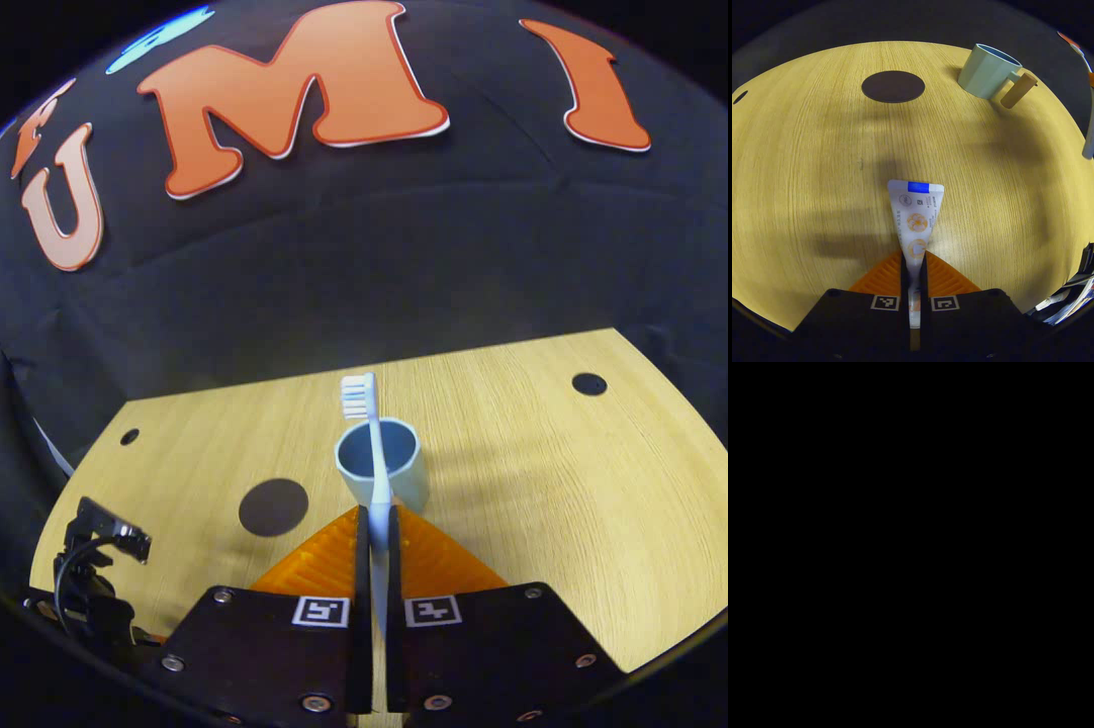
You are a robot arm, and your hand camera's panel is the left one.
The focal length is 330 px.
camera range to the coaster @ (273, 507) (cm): 34
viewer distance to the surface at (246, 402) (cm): 54
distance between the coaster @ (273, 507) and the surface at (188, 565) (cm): 15
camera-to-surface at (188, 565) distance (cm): 27
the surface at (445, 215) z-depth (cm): 35
